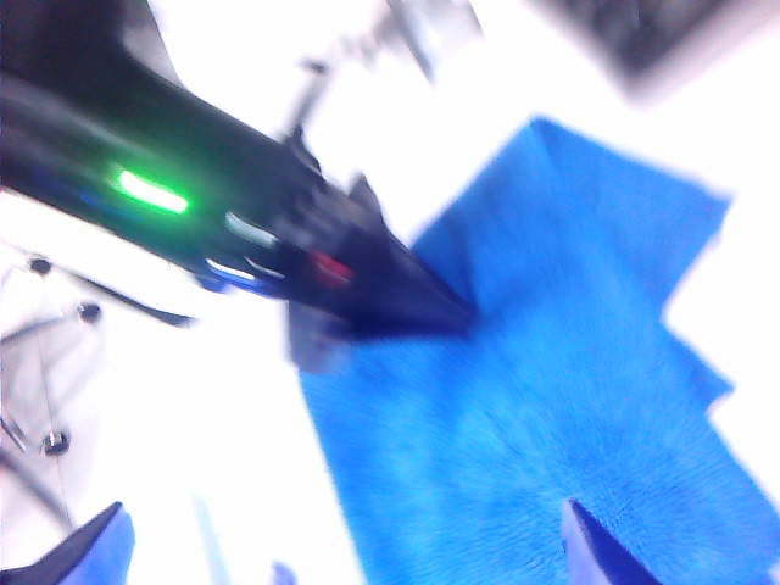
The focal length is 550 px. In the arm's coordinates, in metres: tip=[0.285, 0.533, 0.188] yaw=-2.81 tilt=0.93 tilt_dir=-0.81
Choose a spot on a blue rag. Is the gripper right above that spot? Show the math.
Blue rag: pixel (458, 439)
Where the gripper would land: (553, 476)
Offset right in the image ≈ -0.038 m
Offset up in the image ≈ 0.013 m
Image right, in the arm's axes = (cos(yaw), sin(yaw)) = (cos(-2.81), sin(-2.81)) = (-0.946, -0.326)
Image up, in the arm's axes = (-sin(yaw), cos(yaw)) = (0.326, -0.946)
Move = offset right × image right + offset up × image up = -0.038 × (-0.946, -0.326) + 0.013 × (0.326, -0.946) = (0.040, 0.000) m
New position = tip + move = (0.285, 0.533) + (0.040, 0.000) = (0.325, 0.533) m
Distance to move = √(0.040² + 0.000²) = 0.040 m
Lined up (within 0.02 m)? 0.040 ≥ 0.02, so no
